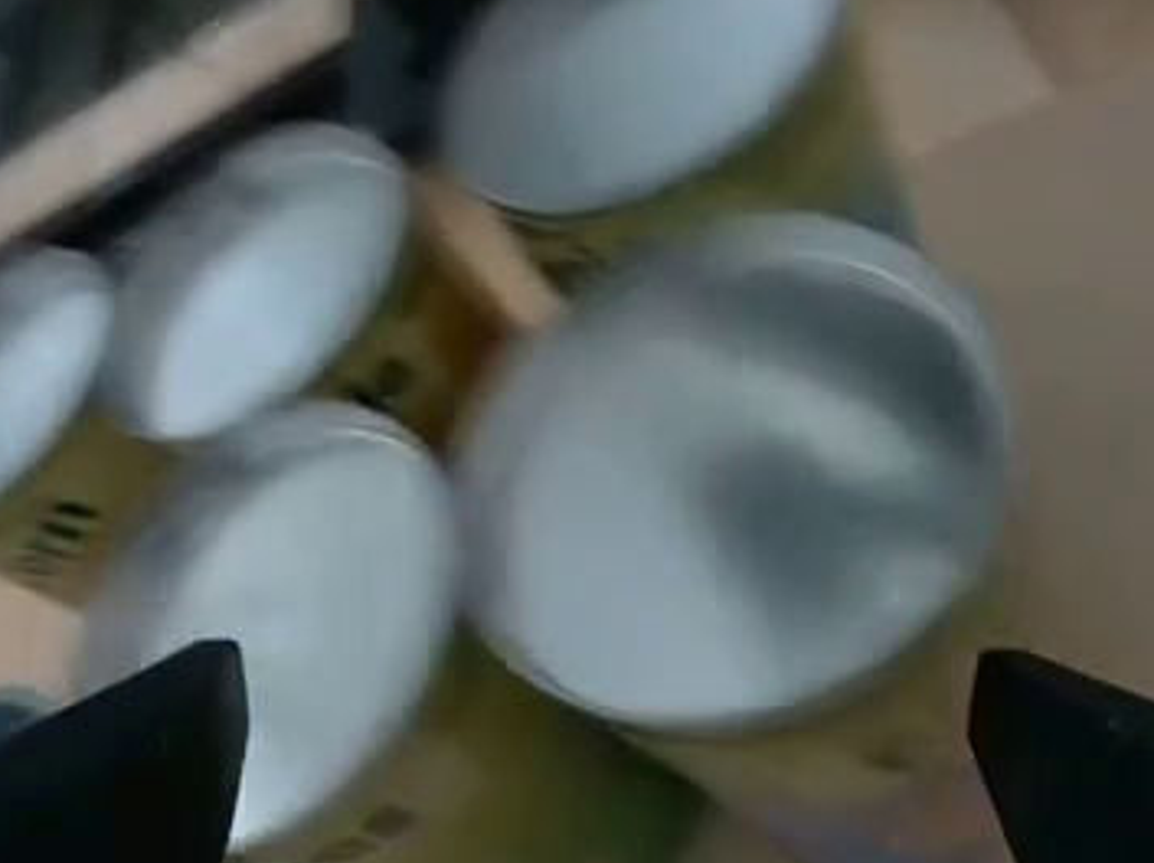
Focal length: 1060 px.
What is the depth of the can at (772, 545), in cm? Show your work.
True size ≈ 6.1 cm
Edges: (473, 535), (993, 553)
Apparent size = sqrt((993 - 473)^2 + (553 - 535)^2) = 520 px
Distance = focal length * true size / apparent size = 1060 * 6.1 / 520 = 12.4 cm
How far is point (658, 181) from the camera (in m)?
0.149
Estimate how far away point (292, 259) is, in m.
0.185
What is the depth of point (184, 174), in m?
0.487
